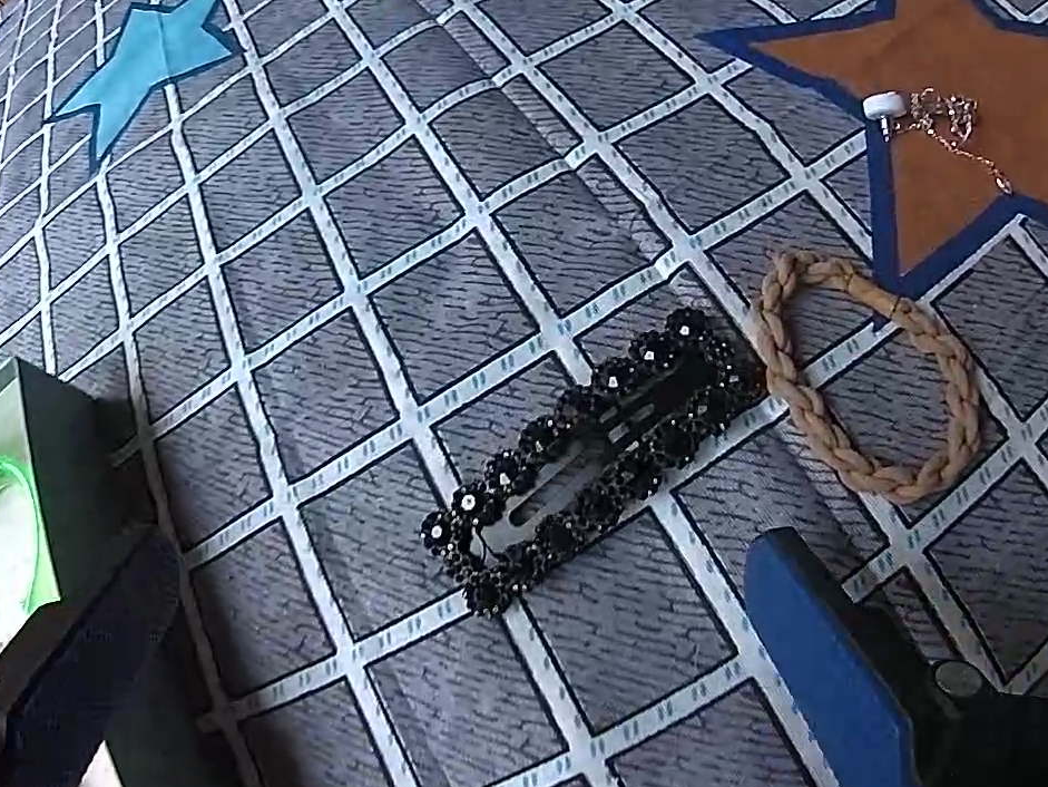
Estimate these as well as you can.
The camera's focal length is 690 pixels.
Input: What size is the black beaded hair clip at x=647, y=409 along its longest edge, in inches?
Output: approx. 3.2 inches
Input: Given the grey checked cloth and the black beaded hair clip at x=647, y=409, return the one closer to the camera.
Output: the black beaded hair clip
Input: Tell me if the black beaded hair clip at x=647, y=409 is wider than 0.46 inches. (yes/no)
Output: yes
